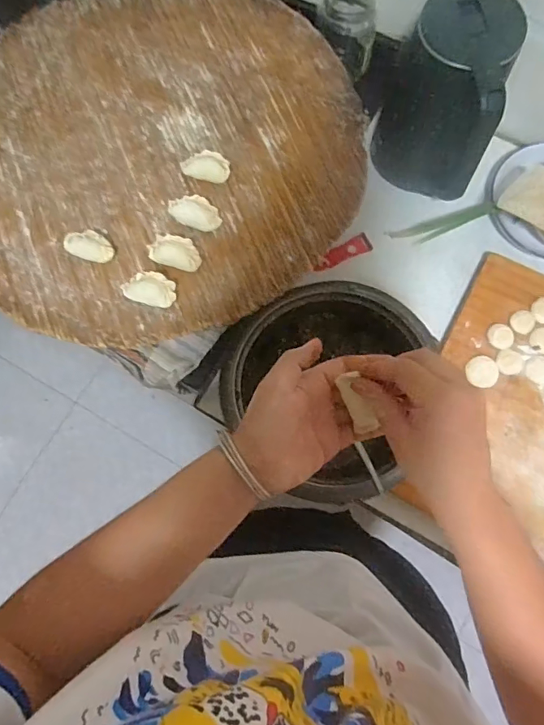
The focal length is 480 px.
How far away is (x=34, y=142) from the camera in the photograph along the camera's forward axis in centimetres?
57.1

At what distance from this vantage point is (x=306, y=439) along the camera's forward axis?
36.8 centimetres

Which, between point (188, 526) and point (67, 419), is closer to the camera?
point (188, 526)

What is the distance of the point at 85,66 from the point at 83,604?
1.988 feet

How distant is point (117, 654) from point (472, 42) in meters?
0.67

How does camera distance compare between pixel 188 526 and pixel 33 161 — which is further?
pixel 33 161

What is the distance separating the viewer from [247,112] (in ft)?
1.91

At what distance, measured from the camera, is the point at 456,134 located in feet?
1.96

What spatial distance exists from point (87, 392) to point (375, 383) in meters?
1.26

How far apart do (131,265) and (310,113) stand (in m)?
0.28

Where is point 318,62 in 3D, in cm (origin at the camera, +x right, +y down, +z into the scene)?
(5.9, -37.6, 60.6)

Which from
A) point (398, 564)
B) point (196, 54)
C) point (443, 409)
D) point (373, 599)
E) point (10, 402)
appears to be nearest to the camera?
point (443, 409)

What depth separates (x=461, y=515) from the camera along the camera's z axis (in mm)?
313

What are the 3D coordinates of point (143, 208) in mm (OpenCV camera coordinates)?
(-146, -175, 549)

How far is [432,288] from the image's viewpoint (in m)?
0.71

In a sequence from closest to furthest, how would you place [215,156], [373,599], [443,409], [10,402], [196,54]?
[443,409] < [373,599] < [215,156] < [196,54] < [10,402]

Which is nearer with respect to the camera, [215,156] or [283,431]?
[283,431]

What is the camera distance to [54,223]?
21.53 inches

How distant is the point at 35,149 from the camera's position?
1.865 ft

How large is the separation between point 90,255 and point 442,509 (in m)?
0.42

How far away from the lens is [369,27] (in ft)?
2.21

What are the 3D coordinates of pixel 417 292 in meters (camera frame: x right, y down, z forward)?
(0.212, -0.102, 0.704)

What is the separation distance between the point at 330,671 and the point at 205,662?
8.1cm
